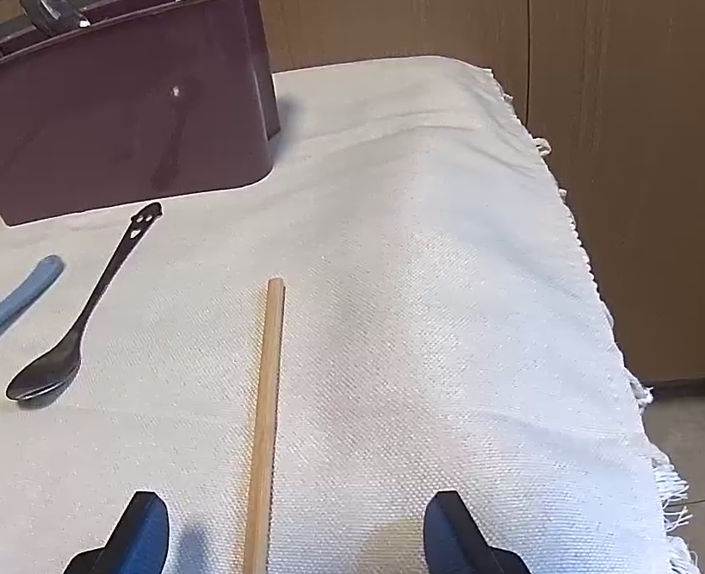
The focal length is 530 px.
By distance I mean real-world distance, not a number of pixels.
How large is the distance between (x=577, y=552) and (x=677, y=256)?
51.5 cm

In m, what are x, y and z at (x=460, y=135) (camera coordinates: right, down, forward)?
(0.057, -0.079, 0.266)

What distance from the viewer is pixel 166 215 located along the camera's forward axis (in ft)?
0.835

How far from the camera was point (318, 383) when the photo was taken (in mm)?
160

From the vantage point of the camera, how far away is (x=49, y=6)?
0.706ft

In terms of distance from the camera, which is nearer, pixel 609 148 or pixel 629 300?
pixel 609 148

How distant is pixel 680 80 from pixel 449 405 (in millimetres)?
426

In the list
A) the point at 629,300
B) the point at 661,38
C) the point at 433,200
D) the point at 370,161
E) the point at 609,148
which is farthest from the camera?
the point at 629,300

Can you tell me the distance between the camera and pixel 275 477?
137mm

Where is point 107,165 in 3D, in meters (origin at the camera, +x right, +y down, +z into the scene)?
(-0.127, -0.068, 0.255)

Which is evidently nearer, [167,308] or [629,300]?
[167,308]

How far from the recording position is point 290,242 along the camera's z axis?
0.219 meters

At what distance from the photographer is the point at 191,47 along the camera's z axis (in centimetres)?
21.5

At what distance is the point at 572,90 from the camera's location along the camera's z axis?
0.406 metres

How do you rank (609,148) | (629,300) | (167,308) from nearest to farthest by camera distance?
1. (167,308)
2. (609,148)
3. (629,300)

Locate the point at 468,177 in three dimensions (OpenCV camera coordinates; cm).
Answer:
(5.3, -5.1, 23.5)

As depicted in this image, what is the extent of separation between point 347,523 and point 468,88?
28.5 centimetres

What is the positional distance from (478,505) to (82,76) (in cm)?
24.5

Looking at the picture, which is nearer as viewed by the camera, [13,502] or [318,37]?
[13,502]

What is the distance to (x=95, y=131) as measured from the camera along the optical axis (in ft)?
0.789

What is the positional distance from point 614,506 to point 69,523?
155 millimetres

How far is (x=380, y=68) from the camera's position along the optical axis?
0.378m

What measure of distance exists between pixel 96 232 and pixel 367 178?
0.461 ft
